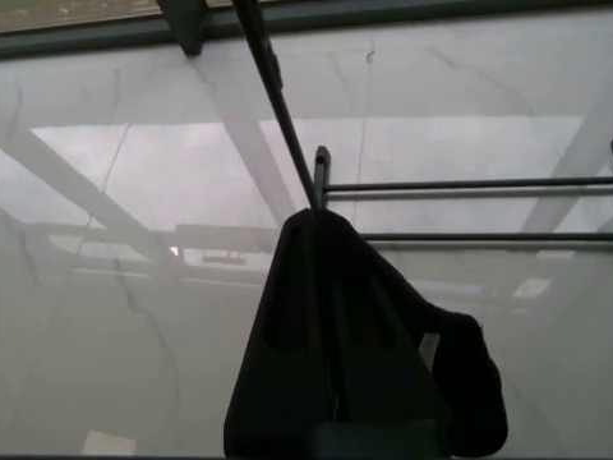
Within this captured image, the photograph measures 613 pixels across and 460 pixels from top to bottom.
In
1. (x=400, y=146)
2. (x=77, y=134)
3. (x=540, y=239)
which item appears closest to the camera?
(x=540, y=239)

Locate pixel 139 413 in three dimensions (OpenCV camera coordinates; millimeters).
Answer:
(-389, 427, 934)

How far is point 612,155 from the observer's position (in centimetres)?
103.6

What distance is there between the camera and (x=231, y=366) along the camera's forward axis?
95.6 cm

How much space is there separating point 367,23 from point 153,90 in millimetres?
753

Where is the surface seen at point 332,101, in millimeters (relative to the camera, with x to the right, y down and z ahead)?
(75, -386, 1255)

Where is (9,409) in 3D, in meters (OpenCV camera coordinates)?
(-0.747, 0.452, 0.981)

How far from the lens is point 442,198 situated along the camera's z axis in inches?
41.74

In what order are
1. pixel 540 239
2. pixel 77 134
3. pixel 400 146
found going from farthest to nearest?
pixel 77 134
pixel 400 146
pixel 540 239

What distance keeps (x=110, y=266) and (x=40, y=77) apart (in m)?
0.973

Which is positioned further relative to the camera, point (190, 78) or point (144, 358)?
point (190, 78)

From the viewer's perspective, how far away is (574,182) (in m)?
0.995

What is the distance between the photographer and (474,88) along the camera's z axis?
1186 mm

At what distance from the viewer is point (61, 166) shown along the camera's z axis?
133.6 centimetres

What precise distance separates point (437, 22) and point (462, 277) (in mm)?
831

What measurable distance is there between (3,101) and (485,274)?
180.9cm

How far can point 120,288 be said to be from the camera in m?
1.098

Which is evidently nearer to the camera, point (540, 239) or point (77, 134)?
point (540, 239)

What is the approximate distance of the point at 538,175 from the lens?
1.047 metres

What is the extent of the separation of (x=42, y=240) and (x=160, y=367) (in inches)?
23.33

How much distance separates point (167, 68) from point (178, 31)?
0.136 metres

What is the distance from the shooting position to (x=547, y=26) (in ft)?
4.046

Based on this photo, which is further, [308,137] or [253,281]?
[308,137]
